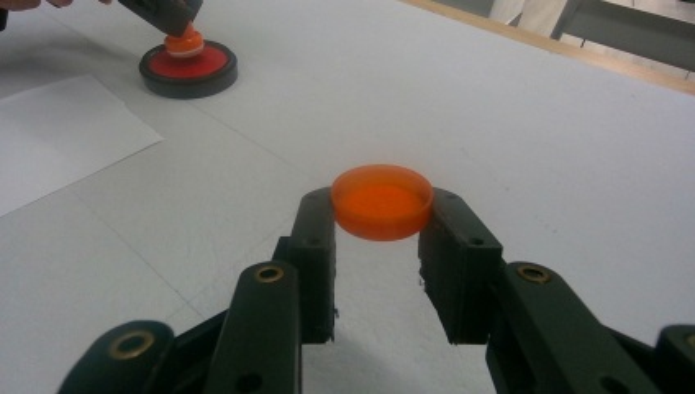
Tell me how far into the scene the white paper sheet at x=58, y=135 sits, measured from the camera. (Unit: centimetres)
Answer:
about 21.6 centimetres
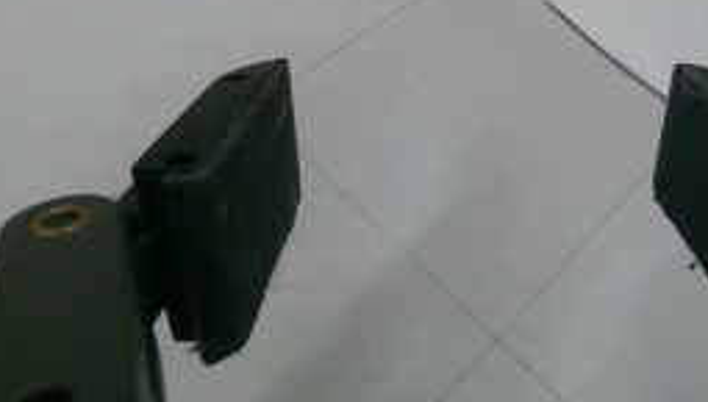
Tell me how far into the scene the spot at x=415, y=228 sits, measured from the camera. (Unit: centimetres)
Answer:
about 15.1 centimetres
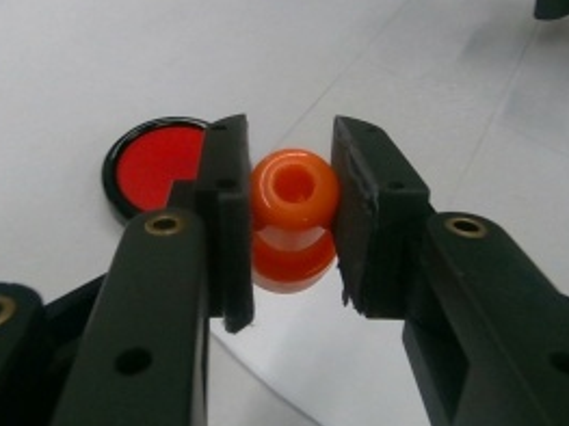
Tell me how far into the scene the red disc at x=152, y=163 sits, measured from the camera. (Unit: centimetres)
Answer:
about 21.4 centimetres
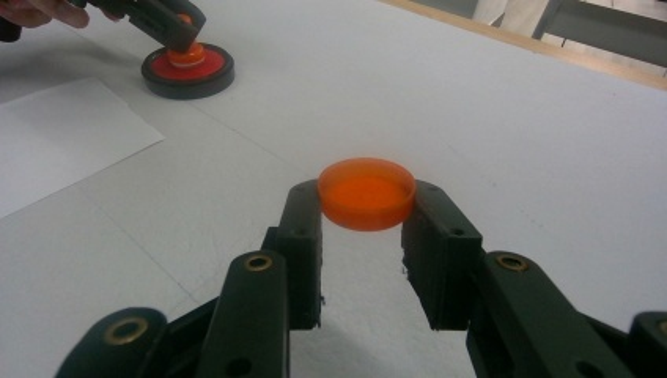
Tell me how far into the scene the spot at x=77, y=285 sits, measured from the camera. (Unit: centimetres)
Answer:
about 15.1 centimetres
